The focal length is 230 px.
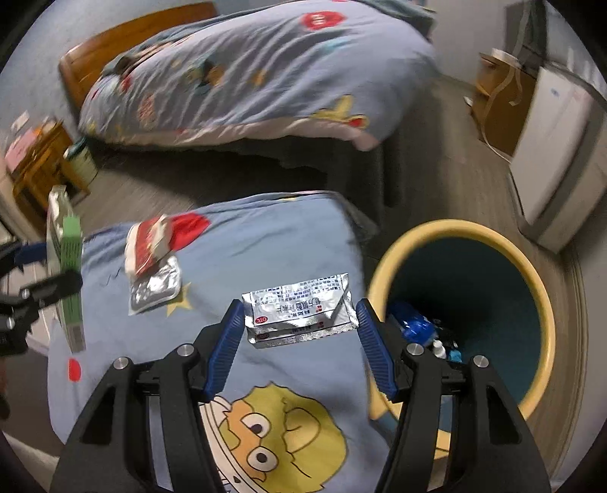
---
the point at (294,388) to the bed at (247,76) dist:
20 inches
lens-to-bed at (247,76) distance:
15 inches
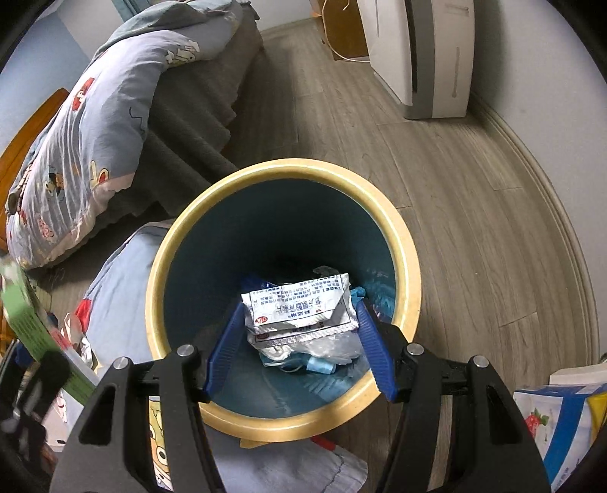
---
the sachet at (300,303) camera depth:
5 inches
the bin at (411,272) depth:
6 inches
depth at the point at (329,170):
8 inches
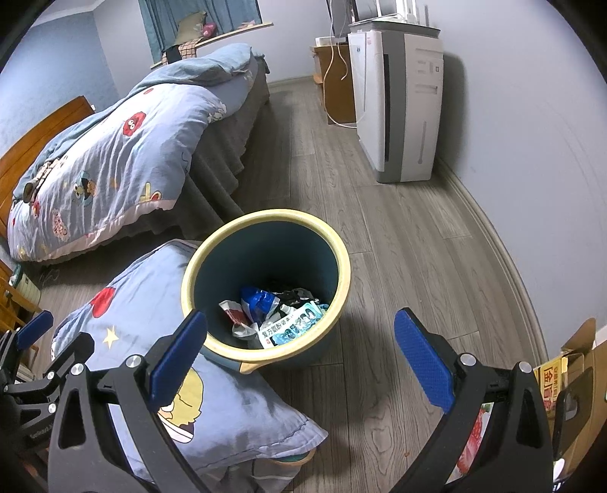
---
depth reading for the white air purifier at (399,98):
22 inches
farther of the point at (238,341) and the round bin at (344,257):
The point at (238,341)
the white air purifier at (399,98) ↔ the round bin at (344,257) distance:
23 inches
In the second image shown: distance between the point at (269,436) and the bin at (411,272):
6 inches
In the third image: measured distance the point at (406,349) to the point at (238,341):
16 inches
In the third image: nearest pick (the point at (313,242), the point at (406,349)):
The point at (406,349)
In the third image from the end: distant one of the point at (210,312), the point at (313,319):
The point at (210,312)
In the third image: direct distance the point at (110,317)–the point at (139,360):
18 inches
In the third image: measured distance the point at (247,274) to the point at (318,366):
10 inches
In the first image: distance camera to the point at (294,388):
7 inches
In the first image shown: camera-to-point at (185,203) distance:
28 inches
